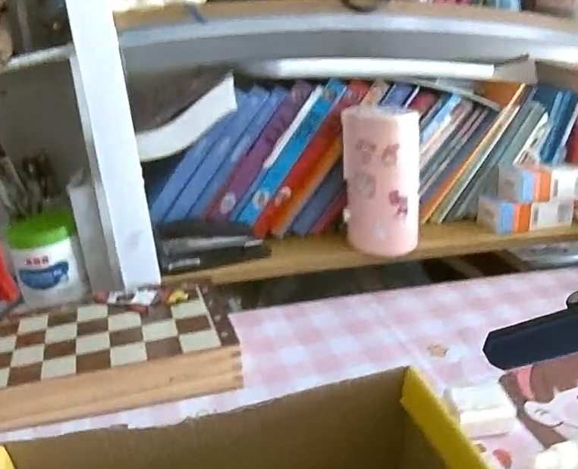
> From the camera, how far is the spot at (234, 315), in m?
0.608
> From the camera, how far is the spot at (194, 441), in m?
0.282
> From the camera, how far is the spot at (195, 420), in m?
0.280
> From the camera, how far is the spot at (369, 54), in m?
0.735
